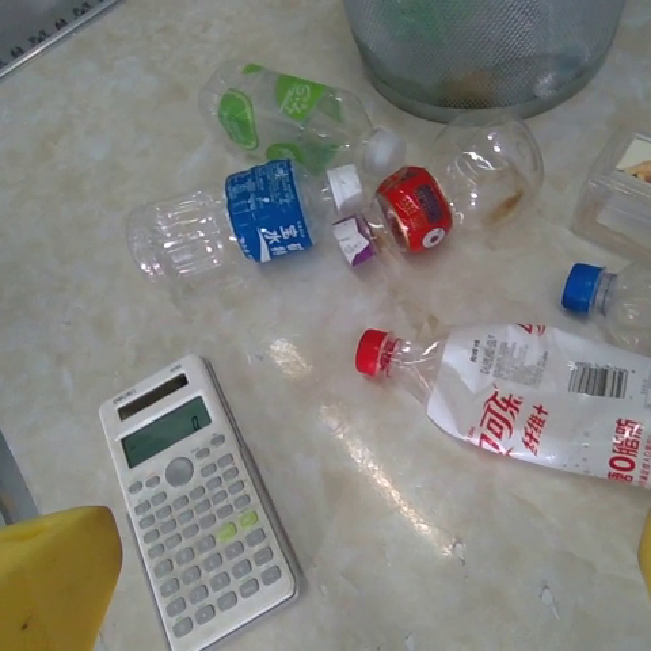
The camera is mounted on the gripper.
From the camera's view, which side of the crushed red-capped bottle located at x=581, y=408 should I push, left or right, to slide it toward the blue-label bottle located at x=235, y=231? right
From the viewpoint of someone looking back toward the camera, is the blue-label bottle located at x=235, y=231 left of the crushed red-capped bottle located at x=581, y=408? no
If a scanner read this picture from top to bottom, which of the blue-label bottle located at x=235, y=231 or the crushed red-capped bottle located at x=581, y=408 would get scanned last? the crushed red-capped bottle
